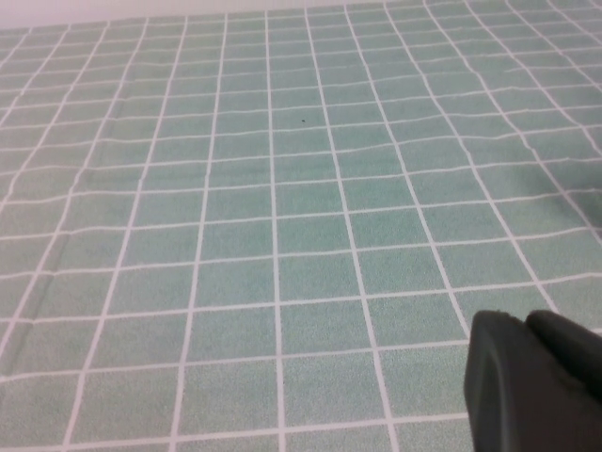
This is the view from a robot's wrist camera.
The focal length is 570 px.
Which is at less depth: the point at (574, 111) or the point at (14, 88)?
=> The point at (574, 111)
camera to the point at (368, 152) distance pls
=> About 41.4 centimetres
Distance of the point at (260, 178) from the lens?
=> About 39.8 centimetres
